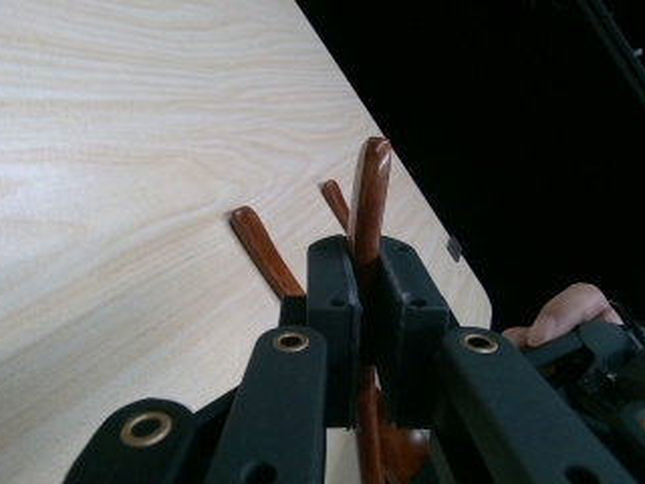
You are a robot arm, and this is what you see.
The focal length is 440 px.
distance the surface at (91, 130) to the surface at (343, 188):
8.0 inches
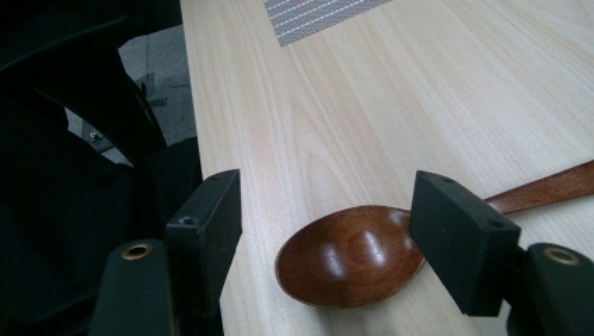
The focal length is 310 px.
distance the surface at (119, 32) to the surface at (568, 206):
15.2 inches
